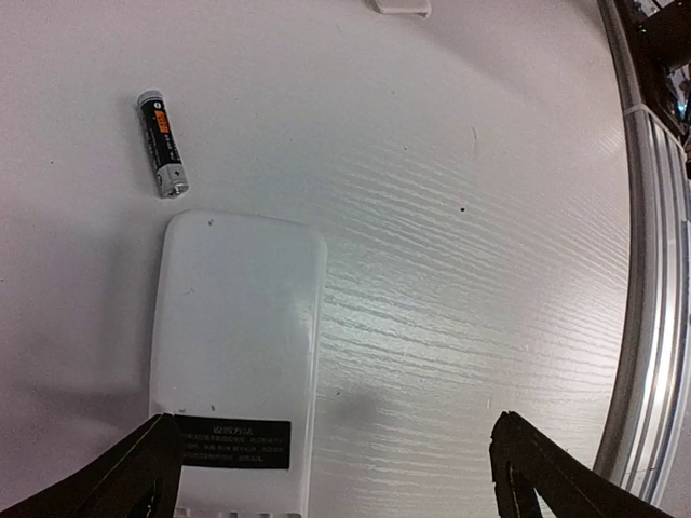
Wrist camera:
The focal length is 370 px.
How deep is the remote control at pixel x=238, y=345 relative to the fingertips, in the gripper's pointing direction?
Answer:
Approx. 23 mm.
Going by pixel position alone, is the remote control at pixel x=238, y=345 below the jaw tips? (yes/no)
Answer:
No.
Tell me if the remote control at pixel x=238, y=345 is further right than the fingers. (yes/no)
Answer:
No
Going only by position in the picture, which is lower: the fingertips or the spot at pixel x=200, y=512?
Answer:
The spot at pixel x=200, y=512.
